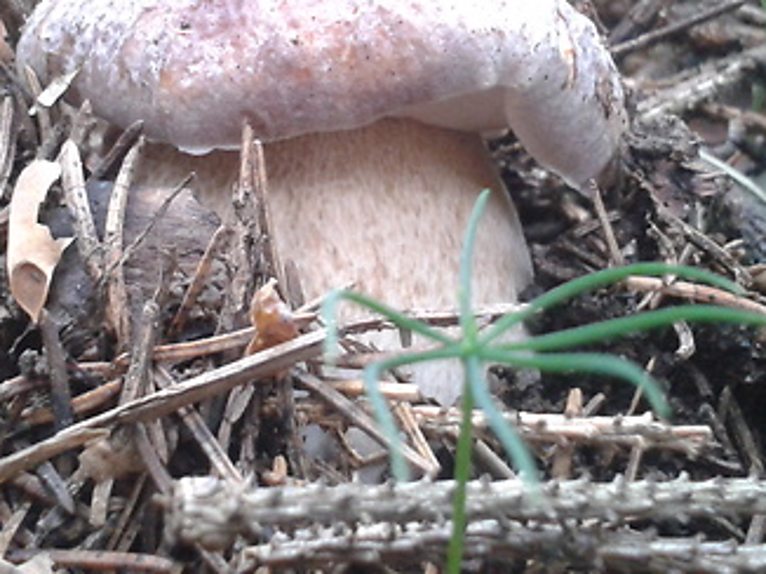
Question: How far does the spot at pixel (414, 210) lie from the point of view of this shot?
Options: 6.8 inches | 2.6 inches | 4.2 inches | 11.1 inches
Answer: 6.8 inches

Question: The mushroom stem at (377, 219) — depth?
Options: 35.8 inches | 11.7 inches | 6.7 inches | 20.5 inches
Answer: 6.7 inches

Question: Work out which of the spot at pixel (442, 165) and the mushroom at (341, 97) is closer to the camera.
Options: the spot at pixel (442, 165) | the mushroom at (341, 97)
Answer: the mushroom at (341, 97)

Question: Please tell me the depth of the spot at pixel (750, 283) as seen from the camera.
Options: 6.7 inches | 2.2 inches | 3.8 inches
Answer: 6.7 inches

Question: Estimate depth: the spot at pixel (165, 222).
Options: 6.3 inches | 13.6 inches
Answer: 6.3 inches

